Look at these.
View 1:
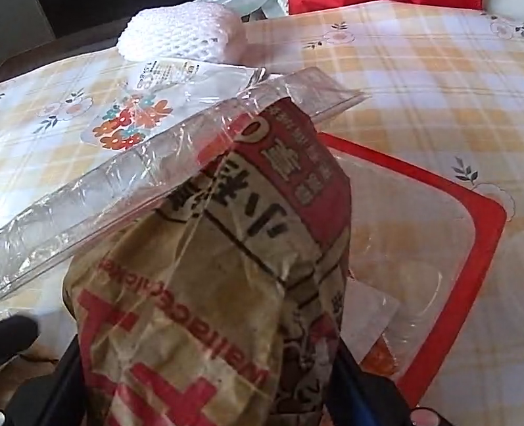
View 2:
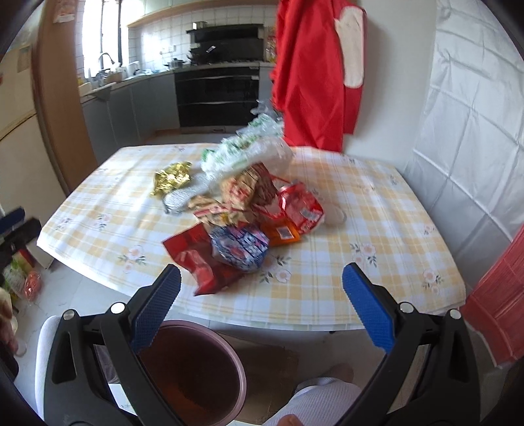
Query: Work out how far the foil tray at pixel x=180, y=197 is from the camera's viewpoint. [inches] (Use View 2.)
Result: roughly 17.7 in
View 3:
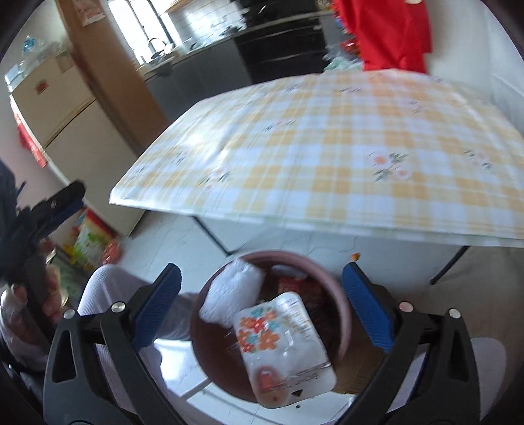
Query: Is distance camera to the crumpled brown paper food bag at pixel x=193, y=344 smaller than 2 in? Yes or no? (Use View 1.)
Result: no
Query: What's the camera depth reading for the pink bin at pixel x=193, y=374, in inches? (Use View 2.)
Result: roughly 15.9 in
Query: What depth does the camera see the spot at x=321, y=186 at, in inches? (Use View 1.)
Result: roughly 4.1 in
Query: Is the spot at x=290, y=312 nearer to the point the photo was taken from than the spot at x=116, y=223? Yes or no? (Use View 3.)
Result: yes
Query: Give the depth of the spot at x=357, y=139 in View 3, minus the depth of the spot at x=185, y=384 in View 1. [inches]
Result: 8.3 in
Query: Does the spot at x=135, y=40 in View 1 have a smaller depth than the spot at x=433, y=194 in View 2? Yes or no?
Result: yes
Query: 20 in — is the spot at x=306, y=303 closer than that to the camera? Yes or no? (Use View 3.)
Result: yes
